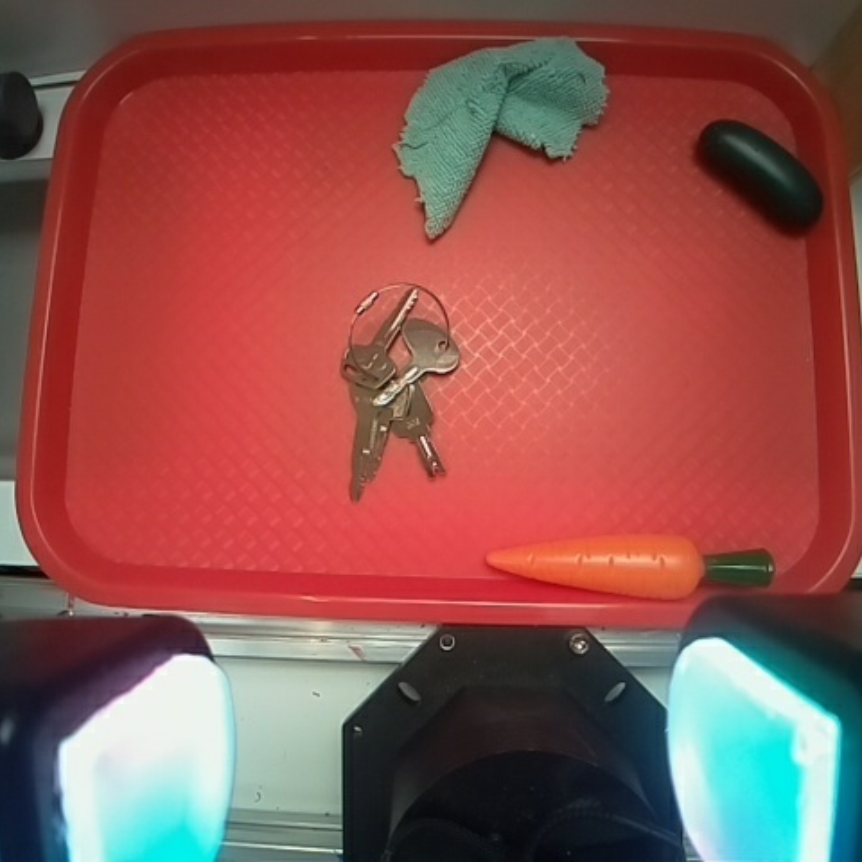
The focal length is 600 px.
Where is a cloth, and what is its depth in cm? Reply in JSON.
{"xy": [501, 112], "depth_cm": 29.7}
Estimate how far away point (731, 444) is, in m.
0.29
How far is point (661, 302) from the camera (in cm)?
29.4
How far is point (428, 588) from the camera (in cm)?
27.5
